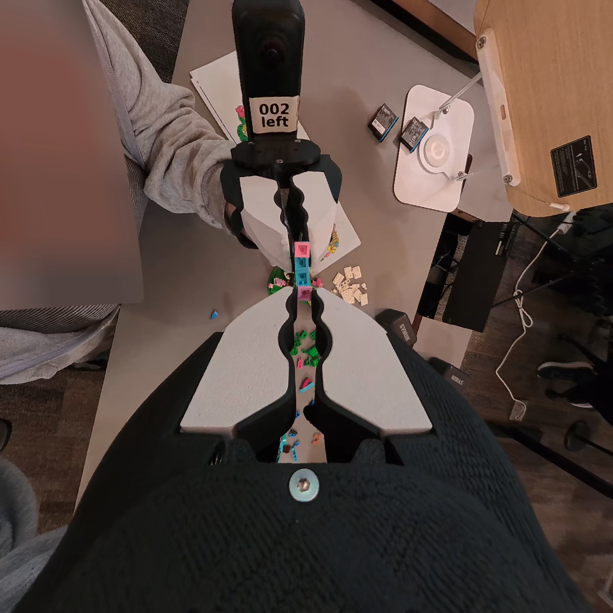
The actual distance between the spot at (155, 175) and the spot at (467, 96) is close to 25.3 inches.
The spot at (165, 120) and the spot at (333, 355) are 15.6 inches apart.
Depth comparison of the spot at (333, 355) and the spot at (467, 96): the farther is the spot at (467, 96).
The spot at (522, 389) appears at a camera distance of 69.2 inches.
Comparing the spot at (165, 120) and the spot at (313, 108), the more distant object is the spot at (313, 108).
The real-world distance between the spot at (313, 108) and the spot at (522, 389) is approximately 85.0 inches.
